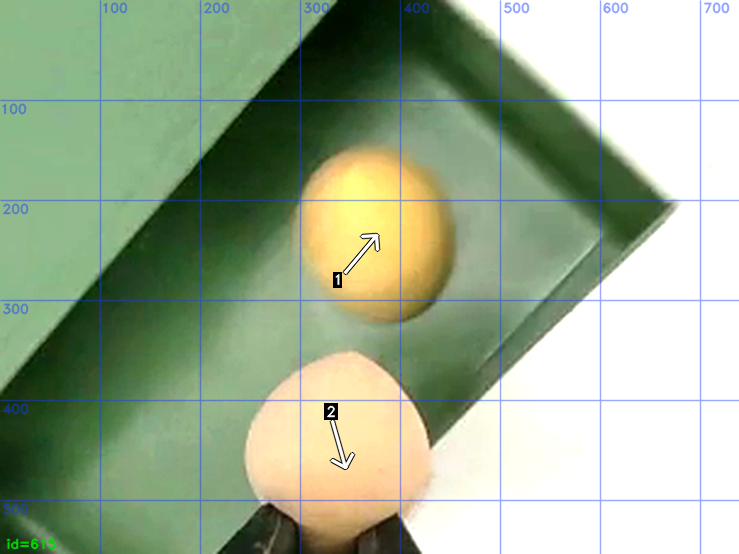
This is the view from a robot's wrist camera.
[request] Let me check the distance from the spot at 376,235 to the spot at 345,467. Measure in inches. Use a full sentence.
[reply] In the real scene, the spot at 376,235 and the spot at 345,467 are separated by 3.8 inches, point to point.
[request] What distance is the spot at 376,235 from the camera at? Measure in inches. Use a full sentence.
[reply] Looking through the camera, the spot at 376,235 is about 8.9 inches away.
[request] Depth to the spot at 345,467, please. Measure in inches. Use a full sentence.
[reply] The spot at 345,467 sits 5.3 inches from the camera.
